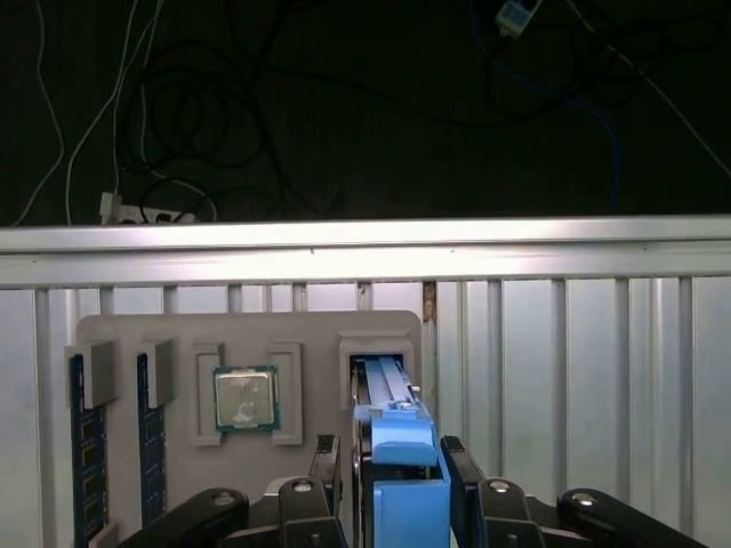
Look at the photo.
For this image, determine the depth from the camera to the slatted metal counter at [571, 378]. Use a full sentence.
The camera is 27.8 centimetres from the slatted metal counter at [571, 378].
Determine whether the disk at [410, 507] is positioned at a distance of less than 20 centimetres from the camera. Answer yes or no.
yes
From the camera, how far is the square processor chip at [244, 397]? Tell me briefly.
Around 25.5 centimetres.
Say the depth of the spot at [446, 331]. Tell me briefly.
Depth: 27.7 centimetres.
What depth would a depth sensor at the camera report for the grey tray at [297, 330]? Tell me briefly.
Estimated at 26.7 centimetres.
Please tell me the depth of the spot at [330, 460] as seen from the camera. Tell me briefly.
It's about 12.7 centimetres away.
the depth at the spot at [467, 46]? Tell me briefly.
About 108.7 centimetres from the camera.
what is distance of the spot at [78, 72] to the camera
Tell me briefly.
The depth is 110.2 centimetres.
